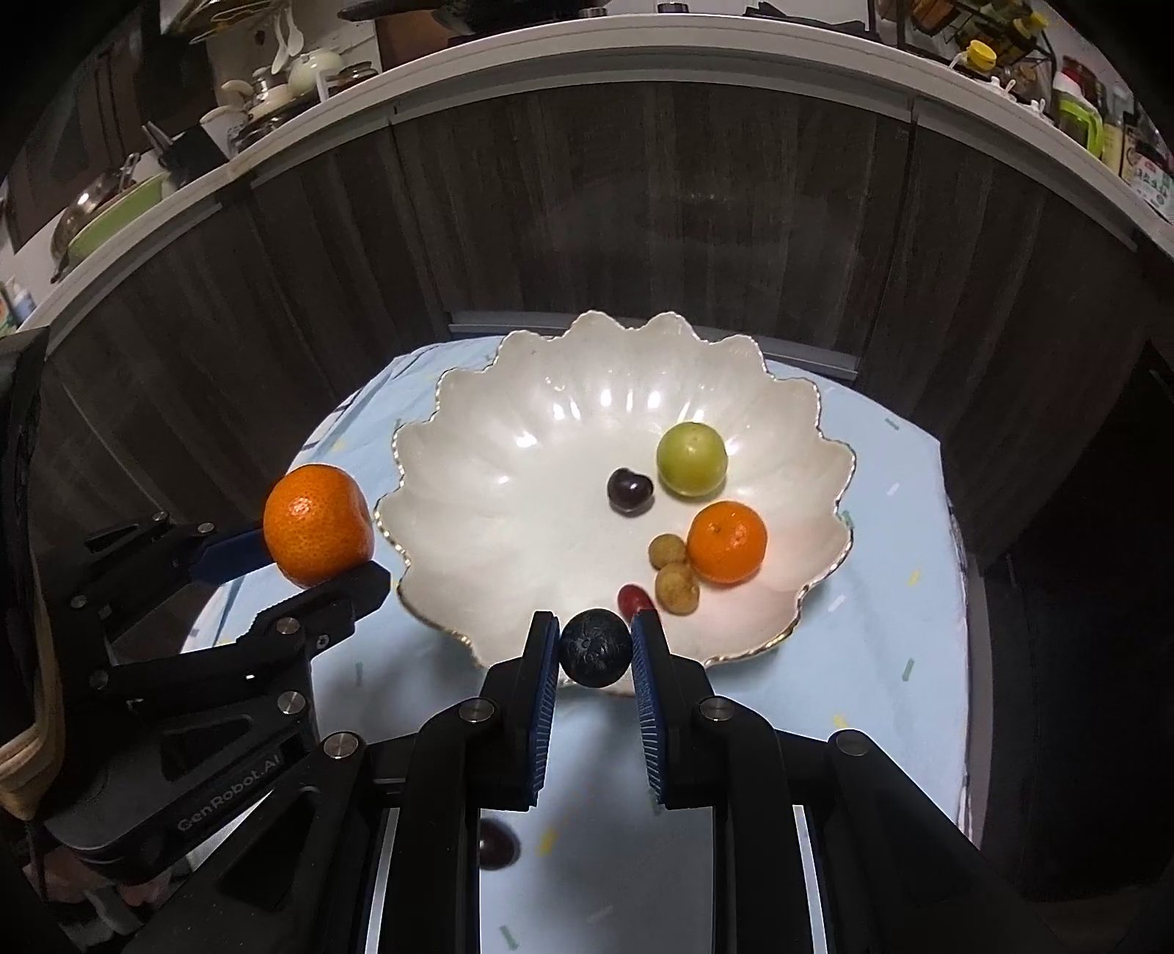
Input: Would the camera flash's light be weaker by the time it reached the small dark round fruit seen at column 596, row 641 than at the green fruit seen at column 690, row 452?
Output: no
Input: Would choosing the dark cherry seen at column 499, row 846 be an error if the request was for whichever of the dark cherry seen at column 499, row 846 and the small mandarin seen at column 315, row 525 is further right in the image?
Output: no
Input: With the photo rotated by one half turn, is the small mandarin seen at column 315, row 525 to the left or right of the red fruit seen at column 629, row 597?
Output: right
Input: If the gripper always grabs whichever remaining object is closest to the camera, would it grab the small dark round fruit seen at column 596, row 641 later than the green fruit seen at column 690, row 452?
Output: no
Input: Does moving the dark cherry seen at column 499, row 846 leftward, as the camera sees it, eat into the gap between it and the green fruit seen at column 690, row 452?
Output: no
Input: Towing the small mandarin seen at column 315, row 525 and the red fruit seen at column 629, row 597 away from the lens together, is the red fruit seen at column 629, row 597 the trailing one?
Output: no
